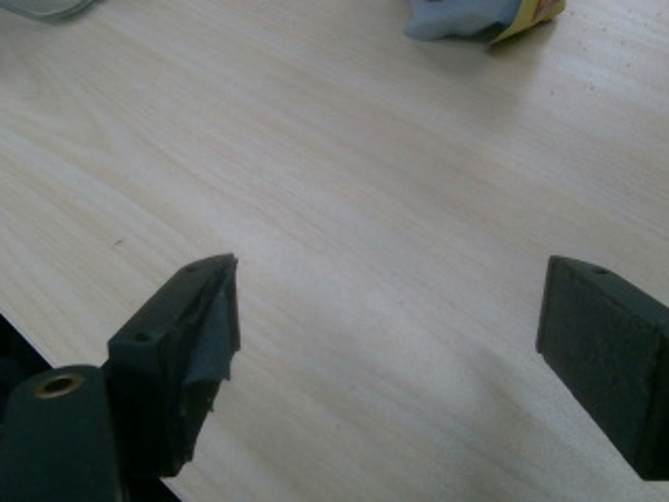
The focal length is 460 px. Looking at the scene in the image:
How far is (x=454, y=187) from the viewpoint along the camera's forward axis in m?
0.153

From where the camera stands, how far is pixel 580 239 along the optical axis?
0.139 metres

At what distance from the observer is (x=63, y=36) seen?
0.697 ft

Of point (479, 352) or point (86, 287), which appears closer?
point (479, 352)

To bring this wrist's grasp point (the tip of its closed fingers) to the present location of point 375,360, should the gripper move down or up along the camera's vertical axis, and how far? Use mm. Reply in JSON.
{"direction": "down", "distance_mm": 24}

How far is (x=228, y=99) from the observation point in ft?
0.599

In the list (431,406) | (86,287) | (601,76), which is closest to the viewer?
(431,406)

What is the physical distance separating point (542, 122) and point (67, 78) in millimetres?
196

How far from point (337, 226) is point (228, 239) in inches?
1.43

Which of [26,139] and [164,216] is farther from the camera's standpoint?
[26,139]

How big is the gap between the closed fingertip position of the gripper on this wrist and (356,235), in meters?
0.037

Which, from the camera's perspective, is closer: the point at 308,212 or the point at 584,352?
the point at 584,352

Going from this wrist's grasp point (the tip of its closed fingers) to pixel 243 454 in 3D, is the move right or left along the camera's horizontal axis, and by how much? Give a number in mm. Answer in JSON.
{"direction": "left", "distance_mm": 36}

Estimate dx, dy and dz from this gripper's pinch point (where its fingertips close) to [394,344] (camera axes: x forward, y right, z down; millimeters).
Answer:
(17, 5, 20)

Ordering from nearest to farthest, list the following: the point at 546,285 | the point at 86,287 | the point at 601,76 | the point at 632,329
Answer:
the point at 632,329
the point at 546,285
the point at 86,287
the point at 601,76

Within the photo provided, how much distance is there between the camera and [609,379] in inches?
2.93

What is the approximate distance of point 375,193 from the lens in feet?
0.506

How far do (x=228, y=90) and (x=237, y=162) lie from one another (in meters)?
0.038

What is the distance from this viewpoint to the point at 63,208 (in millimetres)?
165

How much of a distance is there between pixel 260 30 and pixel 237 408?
16.0 cm

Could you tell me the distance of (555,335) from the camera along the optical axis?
0.301 feet

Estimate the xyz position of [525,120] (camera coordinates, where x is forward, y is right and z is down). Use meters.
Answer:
(0.164, 0.070, -0.048)

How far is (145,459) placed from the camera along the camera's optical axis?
0.224 ft

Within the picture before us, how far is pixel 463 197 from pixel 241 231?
7.5 cm

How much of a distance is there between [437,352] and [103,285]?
0.351 ft

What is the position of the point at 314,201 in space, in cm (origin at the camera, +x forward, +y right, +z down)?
(15.5, -0.7, -1.7)

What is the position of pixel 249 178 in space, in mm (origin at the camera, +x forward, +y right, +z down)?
(163, -30, -26)
